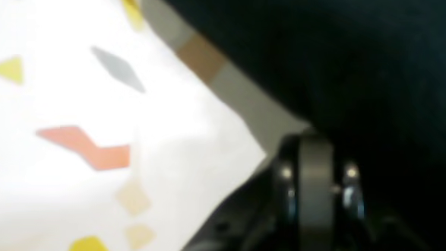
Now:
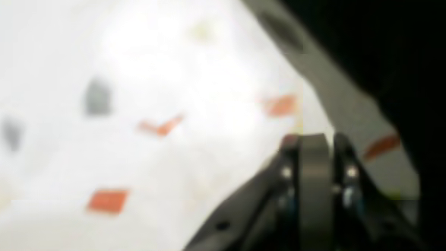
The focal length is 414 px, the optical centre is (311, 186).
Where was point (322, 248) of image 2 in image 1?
on the gripper
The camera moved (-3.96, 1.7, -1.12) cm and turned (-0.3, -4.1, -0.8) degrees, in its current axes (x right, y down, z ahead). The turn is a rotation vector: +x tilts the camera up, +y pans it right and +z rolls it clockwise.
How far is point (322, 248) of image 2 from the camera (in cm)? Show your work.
Same point in image 1: it moves with the camera, so can't triangulate
Depth: about 9.6 cm
